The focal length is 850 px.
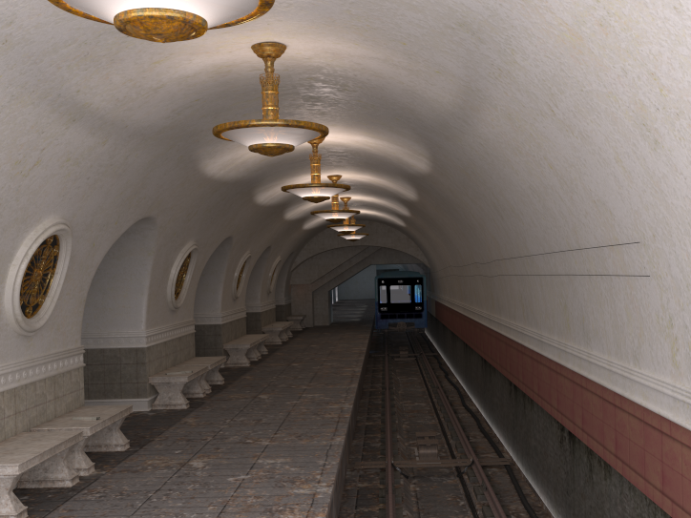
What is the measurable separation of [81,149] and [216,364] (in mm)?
7768

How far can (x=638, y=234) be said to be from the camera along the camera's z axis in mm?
5580

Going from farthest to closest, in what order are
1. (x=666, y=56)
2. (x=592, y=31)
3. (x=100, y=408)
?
1. (x=100, y=408)
2. (x=592, y=31)
3. (x=666, y=56)

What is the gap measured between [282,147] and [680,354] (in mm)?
3704

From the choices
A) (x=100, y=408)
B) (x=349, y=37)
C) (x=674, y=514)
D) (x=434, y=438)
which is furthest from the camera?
(x=434, y=438)

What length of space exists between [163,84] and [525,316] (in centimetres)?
583

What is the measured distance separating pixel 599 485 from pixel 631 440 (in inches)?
62.8

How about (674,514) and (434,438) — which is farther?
(434,438)

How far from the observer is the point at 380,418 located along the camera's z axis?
17.6 metres

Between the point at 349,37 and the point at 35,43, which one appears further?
the point at 349,37

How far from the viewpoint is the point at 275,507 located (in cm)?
732

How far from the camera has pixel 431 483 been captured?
12494 millimetres

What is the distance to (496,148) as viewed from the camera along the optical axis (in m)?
8.07

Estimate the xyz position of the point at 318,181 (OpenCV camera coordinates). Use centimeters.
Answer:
(-39, -111, 1228)

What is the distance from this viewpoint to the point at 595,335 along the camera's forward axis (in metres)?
7.53

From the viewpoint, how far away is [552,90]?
546cm

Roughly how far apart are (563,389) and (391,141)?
4.35 metres

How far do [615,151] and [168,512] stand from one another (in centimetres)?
475

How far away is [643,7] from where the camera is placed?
3631 millimetres

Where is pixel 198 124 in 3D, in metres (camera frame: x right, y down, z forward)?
(-1.66, -1.52, 9.77)

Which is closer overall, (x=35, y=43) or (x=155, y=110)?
(x=35, y=43)

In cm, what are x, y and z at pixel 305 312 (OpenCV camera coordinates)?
(-154, 210, 3321)

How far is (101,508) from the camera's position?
7.48 meters
